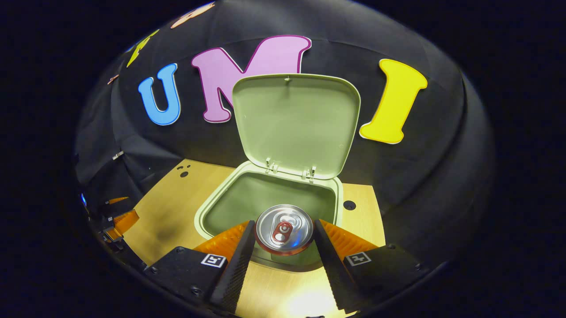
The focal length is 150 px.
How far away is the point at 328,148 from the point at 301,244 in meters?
0.160

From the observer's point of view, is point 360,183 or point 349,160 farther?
point 360,183

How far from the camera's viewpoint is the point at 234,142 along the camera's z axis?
50.1 centimetres

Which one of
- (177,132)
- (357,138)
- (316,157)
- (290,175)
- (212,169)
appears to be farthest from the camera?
(212,169)

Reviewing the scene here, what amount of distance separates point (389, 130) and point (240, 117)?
39.2 centimetres

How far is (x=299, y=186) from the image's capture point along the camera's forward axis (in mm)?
282

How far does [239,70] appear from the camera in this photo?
0.911 feet

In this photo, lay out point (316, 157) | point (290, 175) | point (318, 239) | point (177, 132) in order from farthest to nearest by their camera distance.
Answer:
point (177, 132), point (290, 175), point (316, 157), point (318, 239)

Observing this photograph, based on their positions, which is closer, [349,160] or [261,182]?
[261,182]

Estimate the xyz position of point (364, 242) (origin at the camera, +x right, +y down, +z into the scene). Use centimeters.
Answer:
(6.2, 6.9, 8.0)

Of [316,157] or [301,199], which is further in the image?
[301,199]

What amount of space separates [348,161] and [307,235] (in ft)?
1.342

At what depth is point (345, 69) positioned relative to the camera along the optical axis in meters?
0.233

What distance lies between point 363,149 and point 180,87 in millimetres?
661

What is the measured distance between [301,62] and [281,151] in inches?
9.64

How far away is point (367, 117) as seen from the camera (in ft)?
1.022

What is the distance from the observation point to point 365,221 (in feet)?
1.364

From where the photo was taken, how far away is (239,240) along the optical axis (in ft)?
0.315

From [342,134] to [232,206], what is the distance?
0.248 m

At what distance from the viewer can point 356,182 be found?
1.794 feet

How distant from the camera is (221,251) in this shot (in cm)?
7.6

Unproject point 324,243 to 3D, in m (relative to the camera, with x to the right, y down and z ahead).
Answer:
(0.032, 0.071, 0.092)

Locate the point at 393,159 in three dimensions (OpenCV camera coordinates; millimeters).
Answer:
(391, -17, 392)
